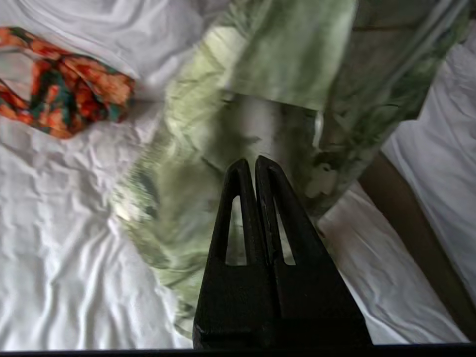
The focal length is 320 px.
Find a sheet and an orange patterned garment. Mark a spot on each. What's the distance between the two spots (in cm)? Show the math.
Sheet: at (462, 152), depth ≈ 112.3 cm
Orange patterned garment: at (79, 92), depth ≈ 75.9 cm
Offset across the image ≈ 120.7 cm
Depth offset = 112.3 − 75.9 = 36.4 cm
Distance = √(offset across the image² + depth offset²) = √(120.7² + 36.4²) = 126.1 cm
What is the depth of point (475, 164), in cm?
110.1
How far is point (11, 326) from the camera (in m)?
0.50
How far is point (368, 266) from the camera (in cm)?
72.2
